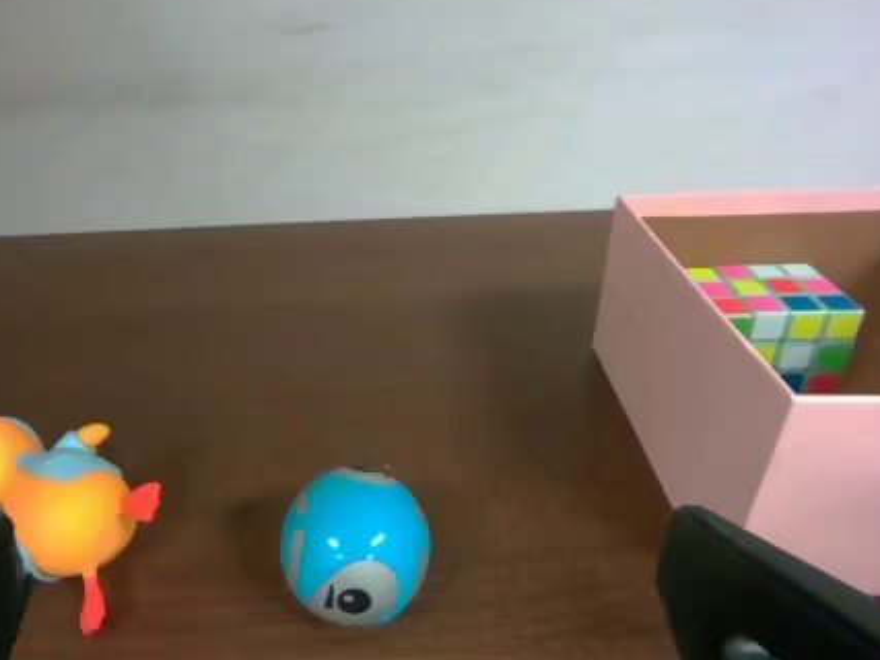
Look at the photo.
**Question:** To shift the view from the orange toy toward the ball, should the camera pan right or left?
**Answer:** right

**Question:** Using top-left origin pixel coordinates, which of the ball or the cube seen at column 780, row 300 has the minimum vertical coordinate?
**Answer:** the cube

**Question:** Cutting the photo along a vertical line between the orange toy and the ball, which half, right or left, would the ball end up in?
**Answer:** right

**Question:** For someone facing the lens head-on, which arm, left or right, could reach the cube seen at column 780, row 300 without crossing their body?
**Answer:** left

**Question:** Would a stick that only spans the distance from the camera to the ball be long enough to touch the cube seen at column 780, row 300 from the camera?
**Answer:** no

